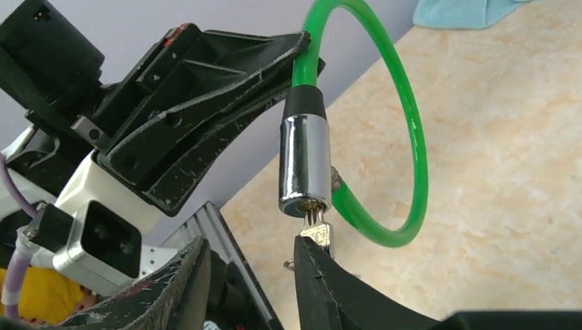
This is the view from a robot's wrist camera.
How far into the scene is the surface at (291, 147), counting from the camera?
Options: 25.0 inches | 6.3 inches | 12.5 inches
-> 6.3 inches
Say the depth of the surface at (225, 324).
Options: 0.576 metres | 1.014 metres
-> 0.576 metres
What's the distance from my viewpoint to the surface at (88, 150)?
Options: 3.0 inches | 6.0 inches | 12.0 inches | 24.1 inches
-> 12.0 inches
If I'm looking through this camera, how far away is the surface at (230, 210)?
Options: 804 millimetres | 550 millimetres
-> 804 millimetres
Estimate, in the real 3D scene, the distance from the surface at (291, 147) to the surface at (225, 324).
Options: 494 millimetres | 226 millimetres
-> 494 millimetres
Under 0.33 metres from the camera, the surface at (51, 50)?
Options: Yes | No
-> Yes
